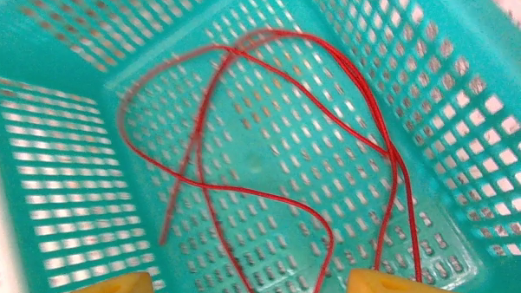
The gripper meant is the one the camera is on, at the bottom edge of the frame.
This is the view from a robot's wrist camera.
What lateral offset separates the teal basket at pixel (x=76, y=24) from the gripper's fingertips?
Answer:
13.3 cm to the left
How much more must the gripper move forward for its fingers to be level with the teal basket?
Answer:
21.6 cm
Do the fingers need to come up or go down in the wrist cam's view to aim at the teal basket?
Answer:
Up
